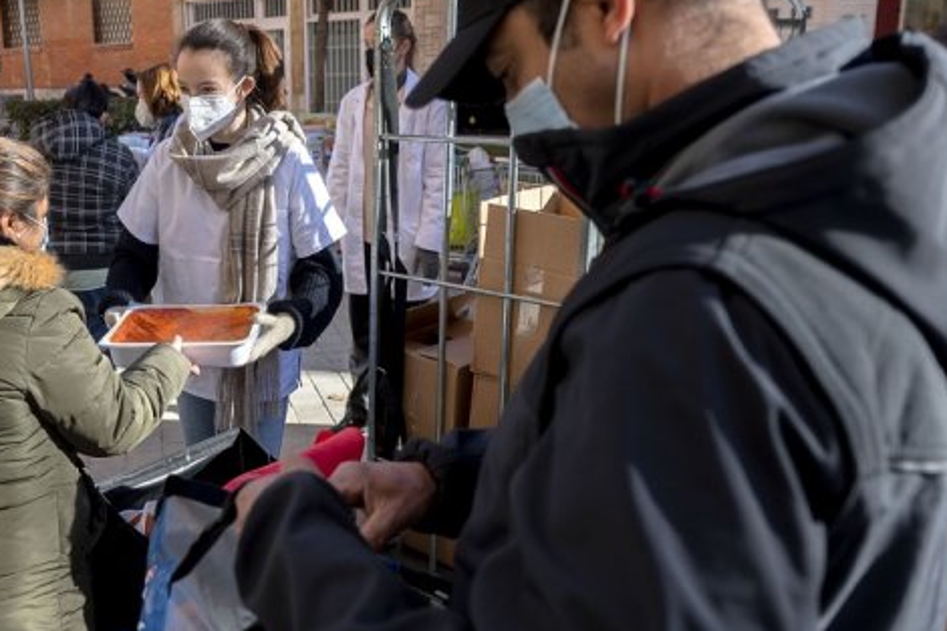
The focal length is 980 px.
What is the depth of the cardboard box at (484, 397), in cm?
274.4
